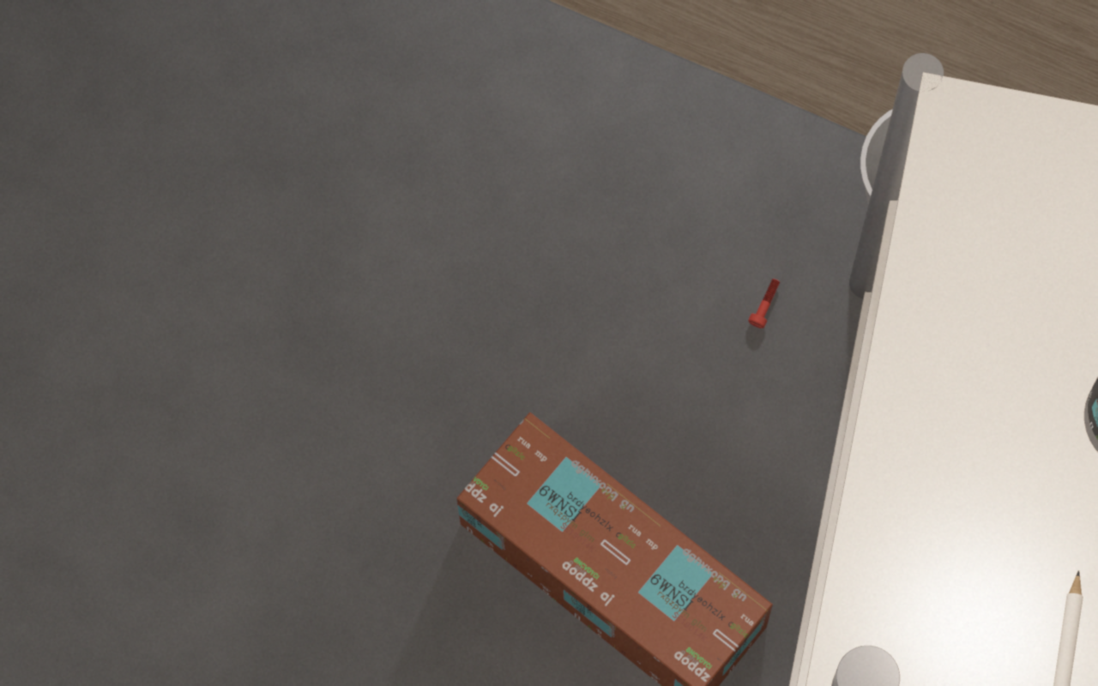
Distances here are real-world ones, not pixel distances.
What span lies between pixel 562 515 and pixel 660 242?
21.8 centimetres

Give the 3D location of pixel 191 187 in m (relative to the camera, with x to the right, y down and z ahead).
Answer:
(-0.230, -0.100, 2.249)

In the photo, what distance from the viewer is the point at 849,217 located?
2.240 m

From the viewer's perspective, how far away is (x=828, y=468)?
7.200 ft

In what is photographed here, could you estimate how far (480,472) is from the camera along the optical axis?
2121mm

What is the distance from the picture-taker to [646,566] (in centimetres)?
210.5

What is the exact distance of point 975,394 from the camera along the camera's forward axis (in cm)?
181.0

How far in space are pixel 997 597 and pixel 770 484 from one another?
0.423 metres

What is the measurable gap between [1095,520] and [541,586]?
18.57 inches

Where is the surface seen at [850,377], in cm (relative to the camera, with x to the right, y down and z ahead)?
(18.9, 2.2, 219.5)

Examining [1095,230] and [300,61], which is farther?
[300,61]

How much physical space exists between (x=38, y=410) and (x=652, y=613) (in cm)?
41.8

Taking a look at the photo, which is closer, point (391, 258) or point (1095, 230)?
point (1095, 230)

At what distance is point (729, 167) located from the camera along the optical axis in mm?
2250

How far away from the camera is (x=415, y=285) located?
7.316ft

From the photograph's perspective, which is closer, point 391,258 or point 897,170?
point 897,170

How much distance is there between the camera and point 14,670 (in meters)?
2.164
